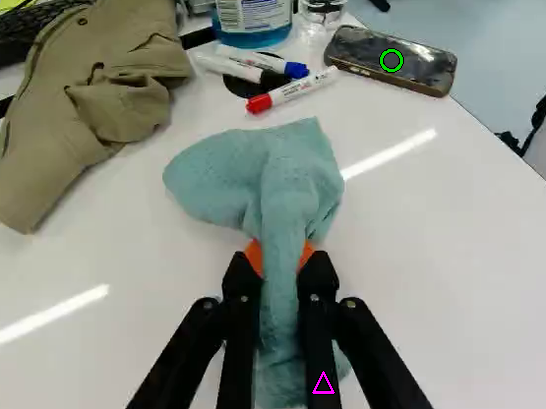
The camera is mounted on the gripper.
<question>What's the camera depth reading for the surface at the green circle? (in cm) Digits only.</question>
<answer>29.4</answer>
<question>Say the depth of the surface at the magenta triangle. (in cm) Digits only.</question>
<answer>8.8</answer>
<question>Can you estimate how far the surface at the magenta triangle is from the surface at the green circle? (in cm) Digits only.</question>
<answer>35.1</answer>
